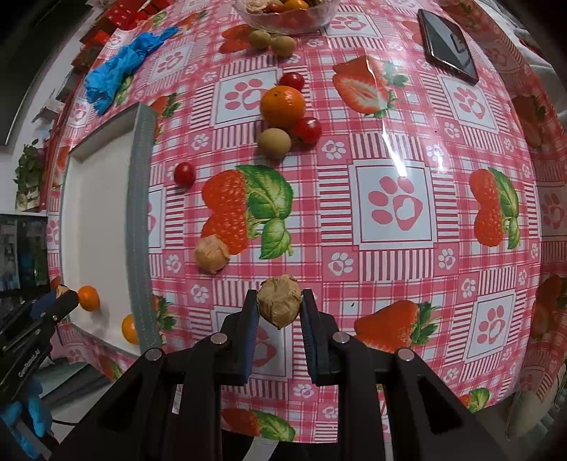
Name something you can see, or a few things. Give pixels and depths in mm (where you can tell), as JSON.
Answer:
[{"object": "tablecloth", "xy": [389, 248], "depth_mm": 160}, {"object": "blue glove", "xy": [120, 67]}, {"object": "lone cherry tomato", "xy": [185, 173], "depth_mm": 183}, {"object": "tan round fruit", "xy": [274, 142], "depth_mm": 160}, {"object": "phone", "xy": [447, 45]}]

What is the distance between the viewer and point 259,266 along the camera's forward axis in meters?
0.184

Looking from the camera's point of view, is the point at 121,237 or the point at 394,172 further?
the point at 121,237

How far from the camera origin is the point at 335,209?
17.0 centimetres

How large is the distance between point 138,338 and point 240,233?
0.153 metres

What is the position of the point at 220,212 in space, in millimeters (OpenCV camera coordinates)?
(-52, -26, 191)

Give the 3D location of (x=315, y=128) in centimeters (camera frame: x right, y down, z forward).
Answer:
(3.0, -9.0, 15.6)

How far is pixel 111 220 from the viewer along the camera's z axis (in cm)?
22.2

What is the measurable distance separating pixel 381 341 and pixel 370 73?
0.851 feet

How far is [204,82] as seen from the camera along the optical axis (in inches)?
7.80

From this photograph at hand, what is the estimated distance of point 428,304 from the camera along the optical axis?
0.152 metres

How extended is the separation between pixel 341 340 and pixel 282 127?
0.164m

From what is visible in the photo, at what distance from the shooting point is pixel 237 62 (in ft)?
0.623

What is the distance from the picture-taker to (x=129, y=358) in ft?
0.736

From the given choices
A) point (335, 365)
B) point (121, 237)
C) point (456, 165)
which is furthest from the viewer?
point (121, 237)

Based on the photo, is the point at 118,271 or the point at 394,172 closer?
the point at 394,172

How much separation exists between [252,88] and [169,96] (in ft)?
0.391

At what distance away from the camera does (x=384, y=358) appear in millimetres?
68
